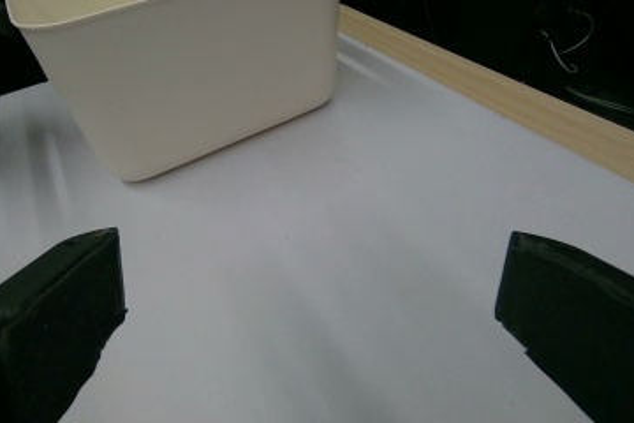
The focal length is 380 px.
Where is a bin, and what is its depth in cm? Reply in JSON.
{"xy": [178, 74], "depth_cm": 29.4}
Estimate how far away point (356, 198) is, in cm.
30.8
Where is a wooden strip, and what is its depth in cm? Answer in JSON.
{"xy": [589, 134], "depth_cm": 35.3}
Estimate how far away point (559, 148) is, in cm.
31.8
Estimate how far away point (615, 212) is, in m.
0.27
